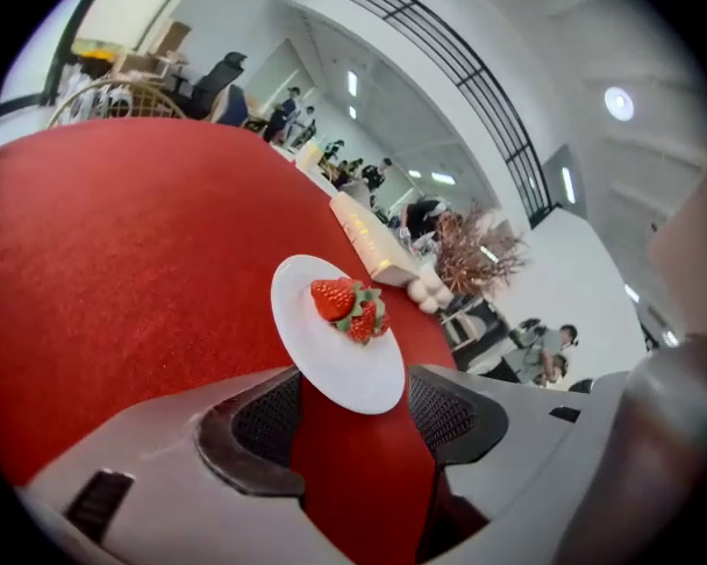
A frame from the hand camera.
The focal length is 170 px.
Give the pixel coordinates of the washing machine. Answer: I'd need a view that shows the washing machine, and this one doesn't.
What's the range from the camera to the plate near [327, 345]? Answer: 10.9 cm
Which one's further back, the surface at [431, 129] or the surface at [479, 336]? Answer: the surface at [431, 129]
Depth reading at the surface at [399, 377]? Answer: 15.2 cm
